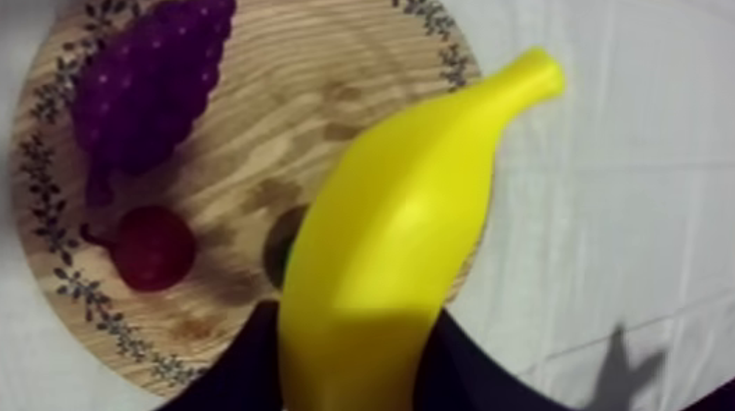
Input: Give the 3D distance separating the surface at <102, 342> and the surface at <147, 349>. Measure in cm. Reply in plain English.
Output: Close to 3.0cm.
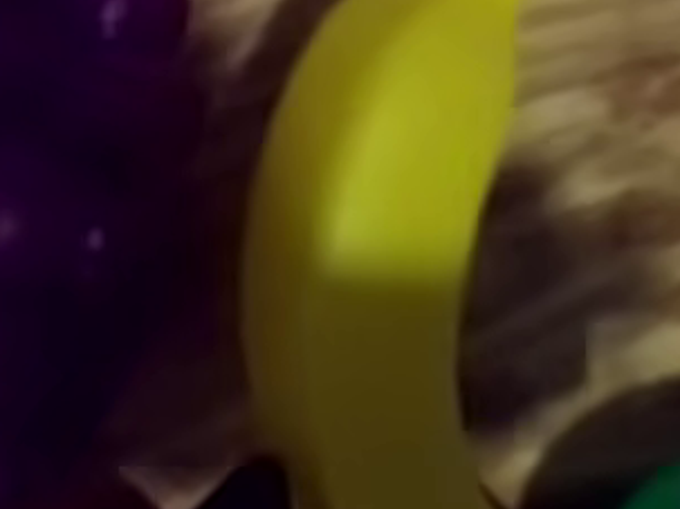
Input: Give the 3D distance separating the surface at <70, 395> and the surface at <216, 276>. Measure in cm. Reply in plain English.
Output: Close to 4.6cm.
